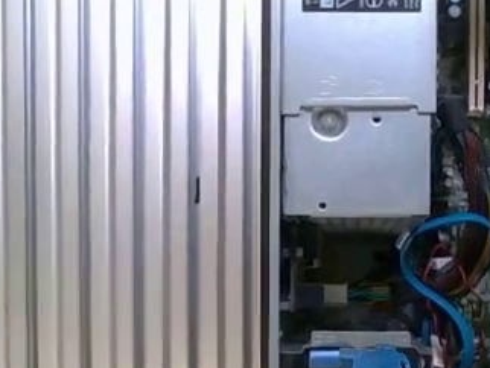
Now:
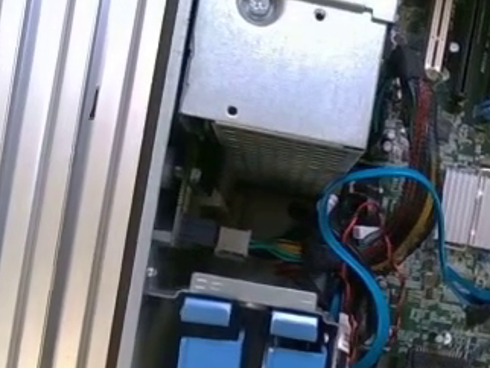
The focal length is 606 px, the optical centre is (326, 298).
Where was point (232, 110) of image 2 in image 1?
[322, 205]
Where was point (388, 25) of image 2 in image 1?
[431, 113]
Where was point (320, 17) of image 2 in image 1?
[377, 120]
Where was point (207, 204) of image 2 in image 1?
[309, 268]
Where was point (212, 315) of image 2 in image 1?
[331, 362]
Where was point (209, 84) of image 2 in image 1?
[302, 189]
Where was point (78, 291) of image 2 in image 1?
[209, 347]
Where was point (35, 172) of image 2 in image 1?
[161, 256]
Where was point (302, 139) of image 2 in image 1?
[378, 215]
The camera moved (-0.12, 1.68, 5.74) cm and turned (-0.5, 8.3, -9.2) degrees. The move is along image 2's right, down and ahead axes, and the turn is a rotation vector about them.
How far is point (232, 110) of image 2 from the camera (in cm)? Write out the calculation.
Same point in image 1: (322, 205)
Lens distortion: small
With the camera's turn undone = (322, 205) rotated by (0.5, -8.3, 9.2) degrees = (249, 192)
Parallax in y = 192 - 110 = 82 px
Pixels from centre = 192 - 298 = -106 px
Depth = (focal length * move down - pixels from centre * move ahead) / parallax = (606 * 1.68 - (-106) * 5.74) / 82 = (1018.08 - (-608.44)) / 82 = 1626.52 / 82 = 19.8 cm
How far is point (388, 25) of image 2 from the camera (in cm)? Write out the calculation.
Same point in image 1: (431, 113)
Lens distortion: small
With the camera's turn undone = (431, 113) rotated by (0.5, -8.3, 9.2) degrees = (371, 122)
Parallax in y = 122 - 25 = 97 px
Pixels from centre = 122 - 298 = -176 px
Depth = (focal length * move down - pixels from centre * move ahead) / parallax = (606 * 1.68 - (-176) * 5.74) / 97 = (1018.08 - (-1010.24)) / 97 = 2028.32 / 97 = 20.9 cm
